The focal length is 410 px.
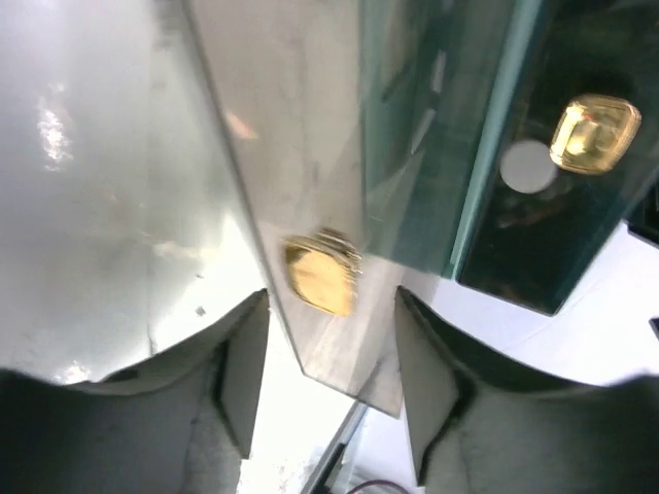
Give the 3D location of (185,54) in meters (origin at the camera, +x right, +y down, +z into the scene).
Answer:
(-0.042, -0.055, 0.112)

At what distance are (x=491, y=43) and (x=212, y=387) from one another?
0.193 metres

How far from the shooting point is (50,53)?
0.082 m

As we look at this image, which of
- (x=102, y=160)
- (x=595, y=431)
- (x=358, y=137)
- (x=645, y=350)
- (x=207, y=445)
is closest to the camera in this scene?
(x=595, y=431)

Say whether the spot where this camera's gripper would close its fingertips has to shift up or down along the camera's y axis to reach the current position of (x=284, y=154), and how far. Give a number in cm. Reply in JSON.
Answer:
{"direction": "up", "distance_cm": 6.0}

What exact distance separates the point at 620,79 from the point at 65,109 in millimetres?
206

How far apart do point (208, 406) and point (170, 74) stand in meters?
0.087

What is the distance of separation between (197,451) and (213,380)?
0.014 metres

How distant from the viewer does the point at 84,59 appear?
0.288ft

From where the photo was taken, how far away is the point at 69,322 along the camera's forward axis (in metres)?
0.105

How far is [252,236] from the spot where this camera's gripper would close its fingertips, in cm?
5.0

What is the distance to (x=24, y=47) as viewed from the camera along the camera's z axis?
0.077 metres

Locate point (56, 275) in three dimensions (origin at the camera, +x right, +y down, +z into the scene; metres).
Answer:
(-0.068, 0.006, 0.098)

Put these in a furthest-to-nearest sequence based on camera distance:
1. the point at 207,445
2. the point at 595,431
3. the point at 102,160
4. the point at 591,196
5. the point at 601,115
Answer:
1. the point at 591,196
2. the point at 601,115
3. the point at 102,160
4. the point at 207,445
5. the point at 595,431

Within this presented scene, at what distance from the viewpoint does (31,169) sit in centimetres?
8.5

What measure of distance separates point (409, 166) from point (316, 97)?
10.5 cm

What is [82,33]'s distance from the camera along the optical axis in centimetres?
8.6

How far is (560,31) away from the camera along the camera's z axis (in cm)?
17.0

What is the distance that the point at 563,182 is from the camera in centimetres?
22.0

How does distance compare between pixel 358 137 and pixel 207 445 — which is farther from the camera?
pixel 358 137

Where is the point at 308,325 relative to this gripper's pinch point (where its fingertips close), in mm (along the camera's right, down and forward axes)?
(-17, 36, 138)

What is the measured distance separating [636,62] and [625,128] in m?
0.026

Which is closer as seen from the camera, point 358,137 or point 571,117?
point 571,117

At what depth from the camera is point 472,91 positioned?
21.0 cm

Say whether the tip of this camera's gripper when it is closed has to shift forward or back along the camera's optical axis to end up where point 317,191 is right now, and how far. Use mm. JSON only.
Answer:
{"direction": "forward", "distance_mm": 73}

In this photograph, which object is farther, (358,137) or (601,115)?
(358,137)

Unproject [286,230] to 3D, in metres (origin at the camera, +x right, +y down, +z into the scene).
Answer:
(-0.024, -0.009, 0.202)
